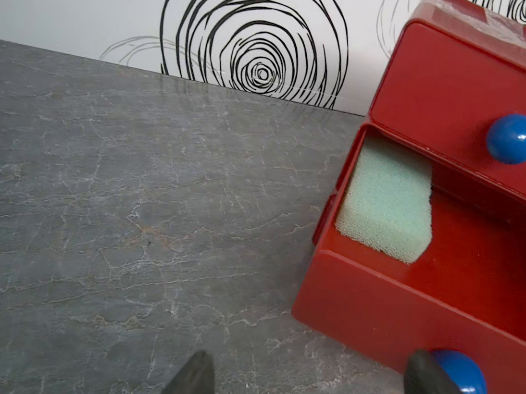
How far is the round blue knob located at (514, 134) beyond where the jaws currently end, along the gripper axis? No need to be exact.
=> roughly 0.12 m
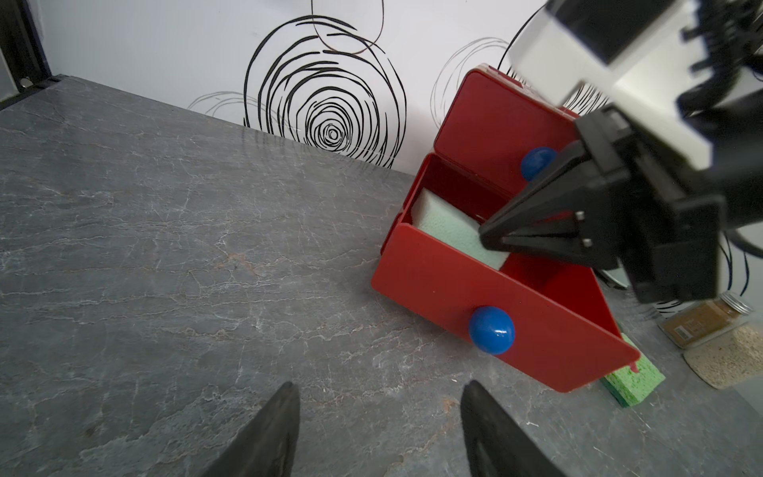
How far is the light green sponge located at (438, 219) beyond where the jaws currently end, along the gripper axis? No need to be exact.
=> roughly 0.16 m
